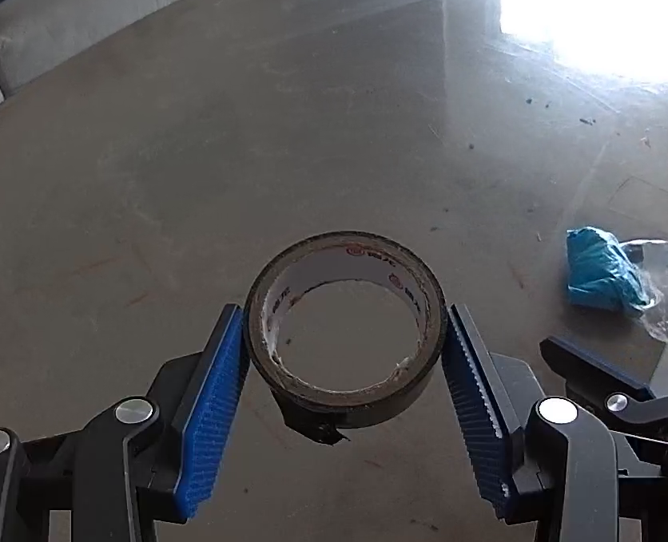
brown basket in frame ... 0
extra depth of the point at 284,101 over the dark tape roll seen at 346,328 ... 13.4 centimeters
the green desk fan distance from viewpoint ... Not found
